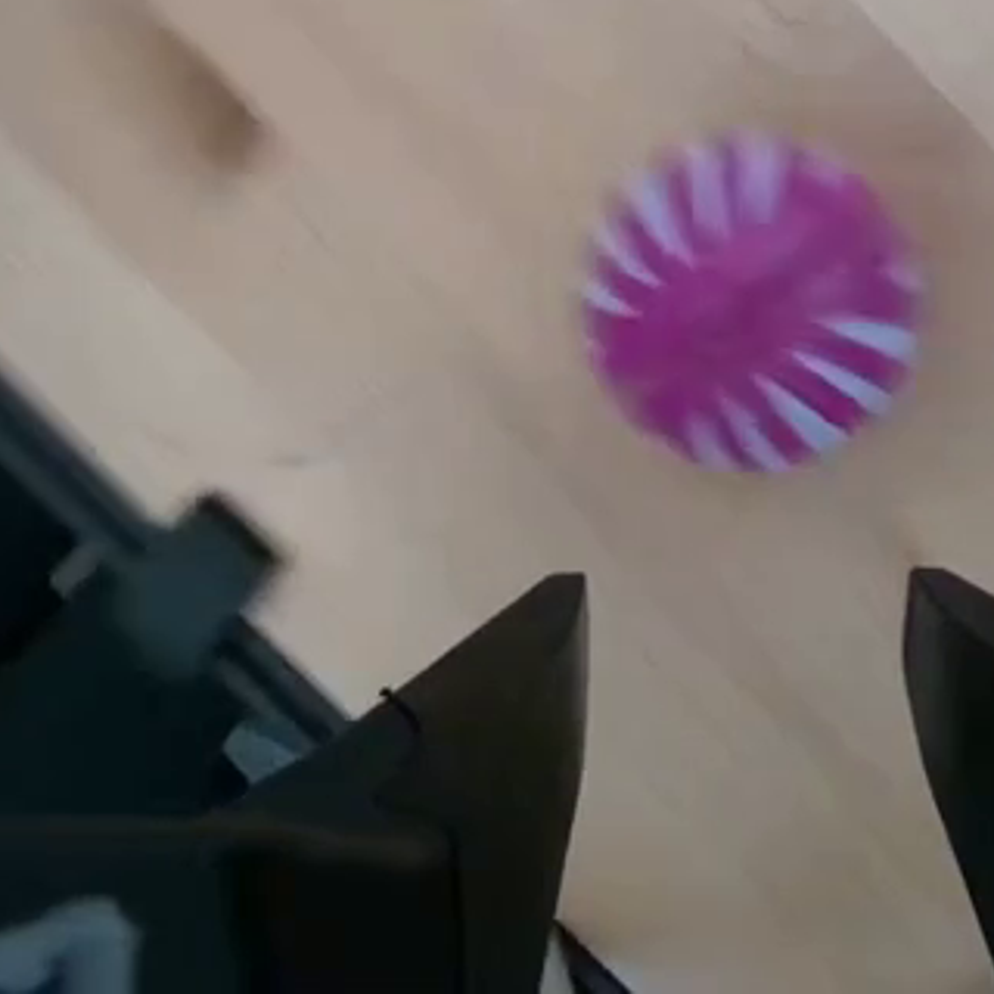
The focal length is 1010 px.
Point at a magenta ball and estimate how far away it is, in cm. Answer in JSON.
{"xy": [750, 296], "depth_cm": 15.3}
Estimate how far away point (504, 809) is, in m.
0.069
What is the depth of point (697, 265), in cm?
15.5
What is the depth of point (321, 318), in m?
0.215
